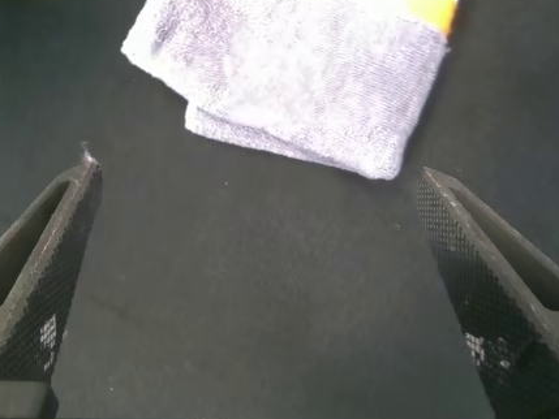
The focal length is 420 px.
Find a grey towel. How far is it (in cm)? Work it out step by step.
Pixel: (295, 55)
Endpoints: (140, 13), (430, 85)
Size in pixels = √((430 − 140)² + (85 − 13)²) = 299 px
Actual size ≈ 16.8 cm
Distance from the camera = focal length × actual size / size in pixels = 420 × 16.8 / 299 = 23.6 cm
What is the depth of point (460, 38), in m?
0.270
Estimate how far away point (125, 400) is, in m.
0.311
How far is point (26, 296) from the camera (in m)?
0.082
